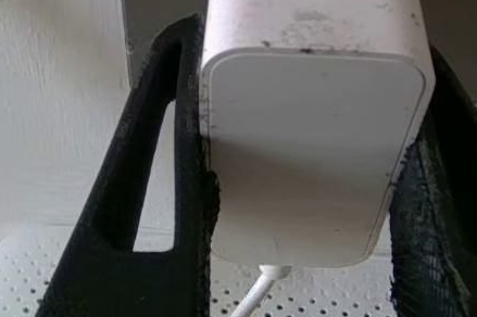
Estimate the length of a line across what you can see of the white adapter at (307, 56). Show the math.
True size ≈ 2.8 cm
Edge pixels: (202, 53), (431, 60)
Size in pixels = √((431 − 202)² + (60 − 53)²) = 229 px
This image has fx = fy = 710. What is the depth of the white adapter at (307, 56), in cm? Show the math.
Distance = focal length × true size ÷ size in pixels = 710 × 2.8 ÷ 229 = 8.7 cm
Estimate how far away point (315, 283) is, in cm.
20.3
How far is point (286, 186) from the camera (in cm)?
10.6
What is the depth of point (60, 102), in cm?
17.9
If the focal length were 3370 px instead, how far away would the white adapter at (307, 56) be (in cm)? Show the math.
Distance = focal length × true size ÷ size in pixels = 3370 × 2.8 ÷ 229 = 41.2 cm
